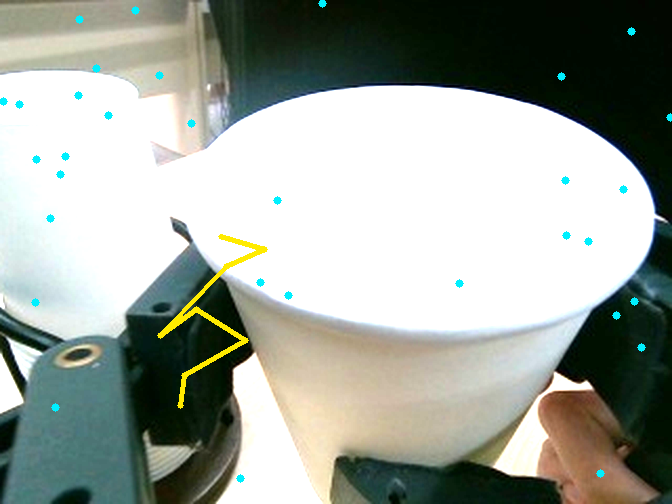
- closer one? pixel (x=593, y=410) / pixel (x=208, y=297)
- Pixel (x=208, y=297).
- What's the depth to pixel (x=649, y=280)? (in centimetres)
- ~7.1 cm.
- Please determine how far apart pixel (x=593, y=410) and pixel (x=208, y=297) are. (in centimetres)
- ~12.5 cm.
